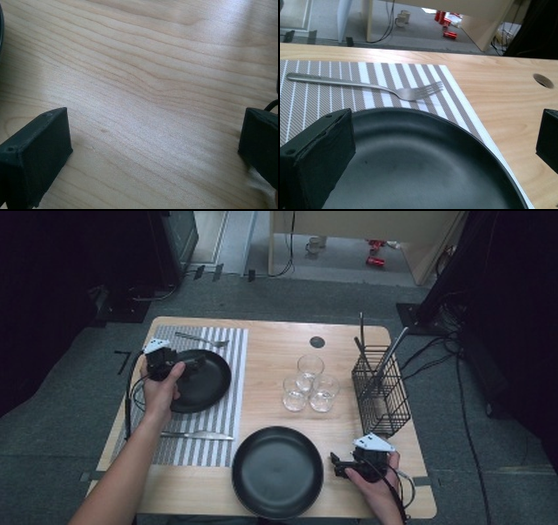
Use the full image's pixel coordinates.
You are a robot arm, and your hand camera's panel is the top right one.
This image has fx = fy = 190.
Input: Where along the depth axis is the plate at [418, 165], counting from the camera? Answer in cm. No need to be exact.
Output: 19cm
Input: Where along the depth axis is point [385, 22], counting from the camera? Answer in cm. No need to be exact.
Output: 184cm
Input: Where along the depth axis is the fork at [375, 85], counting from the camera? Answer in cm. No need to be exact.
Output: 25cm
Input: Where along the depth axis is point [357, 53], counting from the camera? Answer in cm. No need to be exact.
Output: 30cm
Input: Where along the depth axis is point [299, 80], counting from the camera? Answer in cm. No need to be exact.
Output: 23cm
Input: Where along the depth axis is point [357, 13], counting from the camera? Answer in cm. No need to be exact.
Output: 183cm
